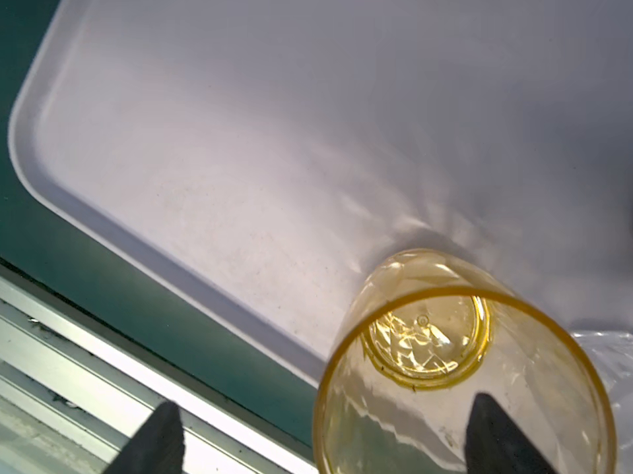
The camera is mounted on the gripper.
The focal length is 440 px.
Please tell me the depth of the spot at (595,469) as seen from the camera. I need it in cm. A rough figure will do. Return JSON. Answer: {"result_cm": 14}
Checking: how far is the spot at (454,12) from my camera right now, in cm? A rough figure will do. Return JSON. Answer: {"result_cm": 19}
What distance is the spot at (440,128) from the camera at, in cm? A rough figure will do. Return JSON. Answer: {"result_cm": 21}
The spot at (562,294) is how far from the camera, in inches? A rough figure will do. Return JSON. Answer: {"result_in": 8}
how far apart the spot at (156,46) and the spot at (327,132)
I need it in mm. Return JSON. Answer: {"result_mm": 95}
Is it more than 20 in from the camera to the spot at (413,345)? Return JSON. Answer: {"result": false}
